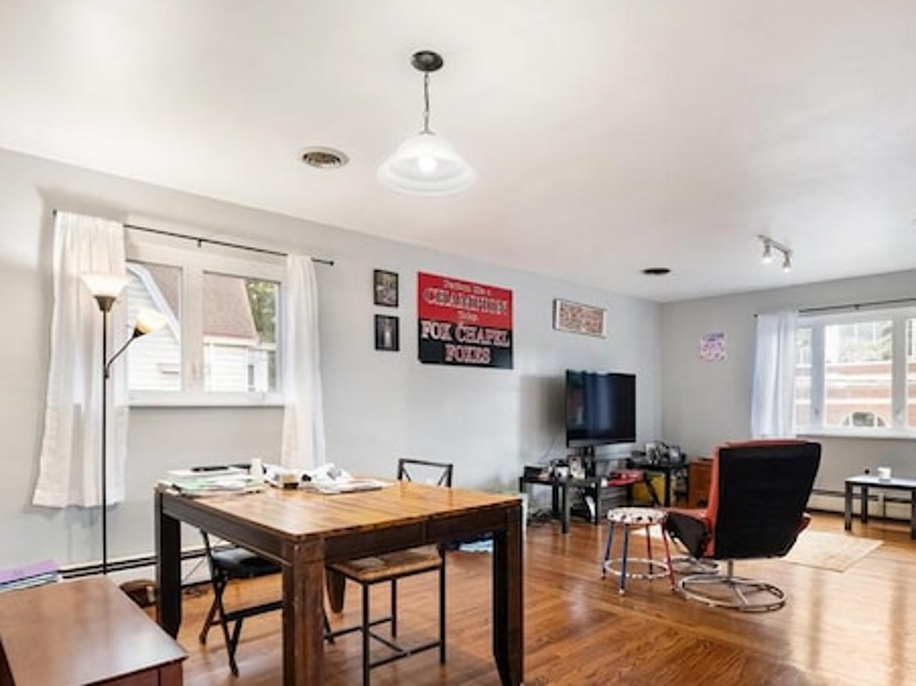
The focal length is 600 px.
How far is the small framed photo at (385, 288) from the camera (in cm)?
464.5
